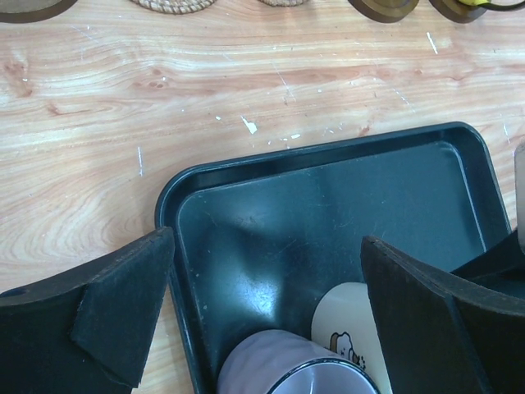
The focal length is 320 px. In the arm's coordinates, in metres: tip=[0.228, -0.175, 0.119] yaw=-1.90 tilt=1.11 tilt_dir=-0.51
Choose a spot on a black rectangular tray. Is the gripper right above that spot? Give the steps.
Black rectangular tray: pixel (271, 226)
Spot straight below the gripper: (219, 248)
Gap right in the image ≈ 0.043 m
Gap up in the image ≈ 0.021 m
Image right, in the arm's axes = (cos(yaw), sin(yaw)) = (cos(-1.90), sin(-1.90)) = (-0.323, -0.946)
Image up, in the arm's axes = (-sin(yaw), cos(yaw)) = (0.946, -0.323)
Move = gap right * image right + gap up * image up = 0.043 * (-0.323, -0.946) + 0.021 * (0.946, -0.323) = (0.006, -0.047) m
New position = tip + move = (0.228, -0.175) + (0.006, -0.047) = (0.234, -0.222) m
Distance to move = sqrt(0.006^2 + (-0.047)^2) = 0.047 m
Lined up (within 0.02 m)? 0.047 >= 0.02, so no
